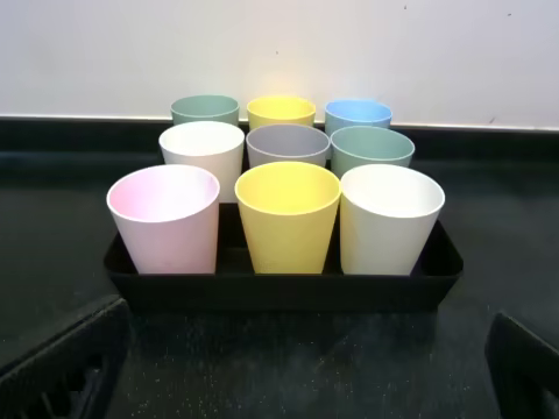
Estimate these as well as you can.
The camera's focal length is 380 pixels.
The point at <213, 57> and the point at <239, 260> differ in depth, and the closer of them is the point at <239, 260>.
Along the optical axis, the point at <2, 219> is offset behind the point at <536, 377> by 32 centimetres.
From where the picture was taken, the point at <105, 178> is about 47 centimetres away.
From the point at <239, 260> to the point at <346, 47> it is 28 centimetres.
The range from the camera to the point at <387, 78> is 46 centimetres.
